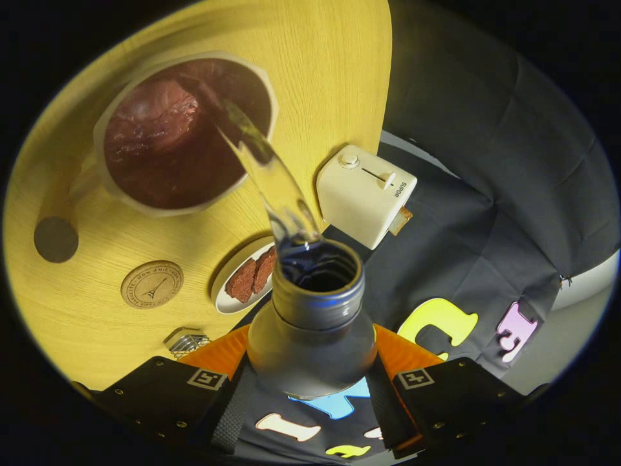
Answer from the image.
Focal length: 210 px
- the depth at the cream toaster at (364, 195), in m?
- 0.33 m
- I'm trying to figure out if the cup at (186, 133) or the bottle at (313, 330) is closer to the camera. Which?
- the bottle
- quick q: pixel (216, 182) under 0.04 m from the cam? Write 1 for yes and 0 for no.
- 0
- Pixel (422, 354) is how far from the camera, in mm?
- 83 mm
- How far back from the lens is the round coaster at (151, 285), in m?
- 0.19 m
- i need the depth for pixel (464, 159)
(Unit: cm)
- 68 cm
